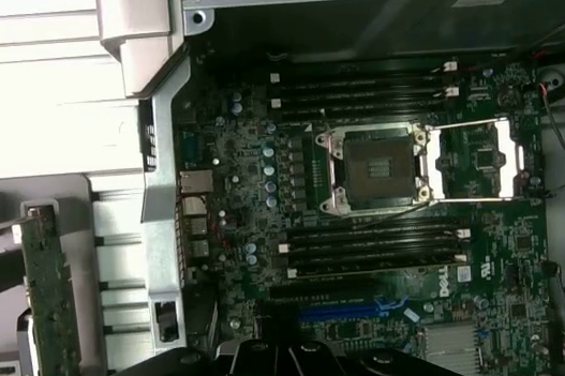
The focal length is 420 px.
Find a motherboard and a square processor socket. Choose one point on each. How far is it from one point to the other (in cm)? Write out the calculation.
Motherboard: at (361, 209), depth: about 35.2 cm
Square processor socket: at (377, 164), depth: about 35.0 cm
Difference across the image: about 4.0 cm
Depth difference = 35.2 - 35.0 = 0.2 cm
Straight-line distance = sqrt(difference across the image^2 + depth difference^2) = sqrt(4.0^2 + 0.2^2) = 4.0 cm
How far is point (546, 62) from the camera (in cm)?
36.7
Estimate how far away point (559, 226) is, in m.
0.37
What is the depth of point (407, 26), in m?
0.28
